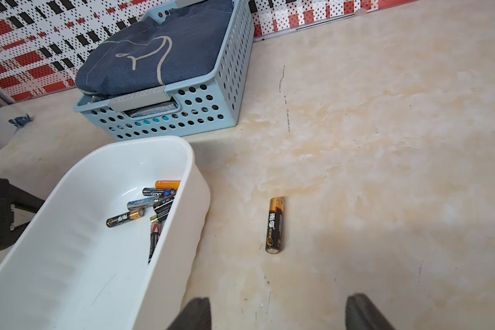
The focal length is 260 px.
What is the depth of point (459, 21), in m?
0.374
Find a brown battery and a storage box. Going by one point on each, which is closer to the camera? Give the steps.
Brown battery: at (273, 242), depth: about 23.4 cm
Storage box: at (74, 308), depth: about 25.9 cm
Comparison: 23.4 < 25.9
Closer to the camera: brown battery
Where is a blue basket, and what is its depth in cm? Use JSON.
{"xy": [207, 97], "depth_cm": 32.3}
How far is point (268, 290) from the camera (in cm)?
22.1
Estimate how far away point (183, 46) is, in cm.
34.9
